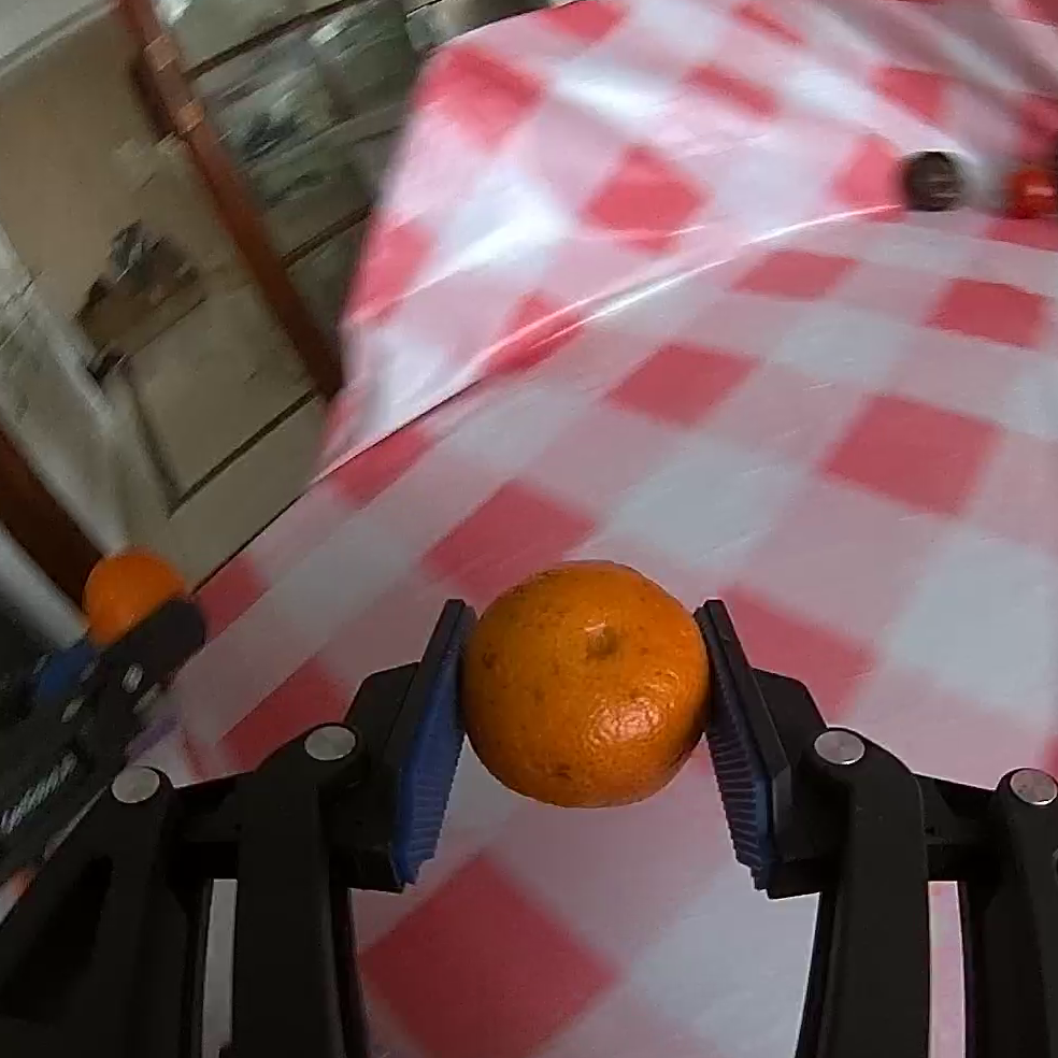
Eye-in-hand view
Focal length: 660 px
[request] Which direction word would guide someone correctly about where the wrinkled dark fruit at (934,182) is relative to the yellow fruit at (588,672), right or left?
[reply] Right
[request] Which way should the wrinkled dark fruit at (934,182) slide to get farther from the centre of the photo, right or left?
[reply] Right
[request] Suppose the robot wants the cherry tomato at (1030,197) dead centre in its view. Should it rotate the camera left or right?
[reply] Right
[request] Which way, left or right in the camera's view, would the yellow fruit at (588,672) move if kicked on the side turned away from the cherry tomato at (1030,197)?
[reply] Right
